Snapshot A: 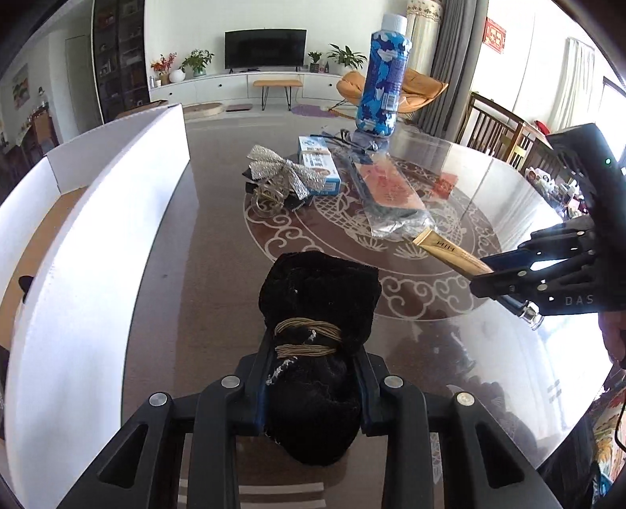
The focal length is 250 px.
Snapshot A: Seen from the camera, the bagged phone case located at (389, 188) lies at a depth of 0.31 m.
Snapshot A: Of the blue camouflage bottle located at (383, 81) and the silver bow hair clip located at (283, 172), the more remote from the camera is the blue camouflage bottle.
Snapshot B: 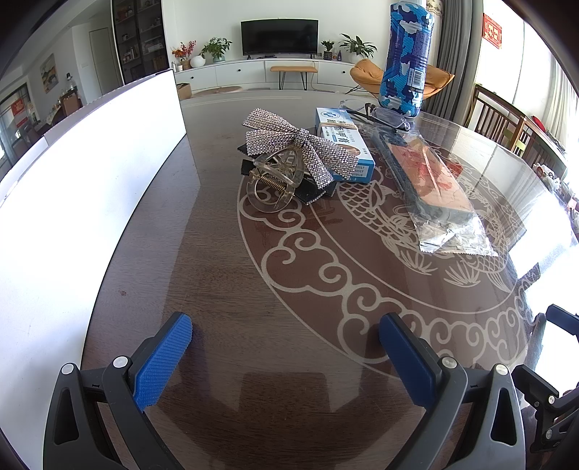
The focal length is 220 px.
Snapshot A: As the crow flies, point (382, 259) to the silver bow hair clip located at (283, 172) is 0.13 m.
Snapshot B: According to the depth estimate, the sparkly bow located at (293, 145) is 0.14 m from the camera.
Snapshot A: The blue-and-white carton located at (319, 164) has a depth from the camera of 0.31 m.
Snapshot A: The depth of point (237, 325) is 0.17 m.
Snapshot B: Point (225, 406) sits 0.09 m from the camera.
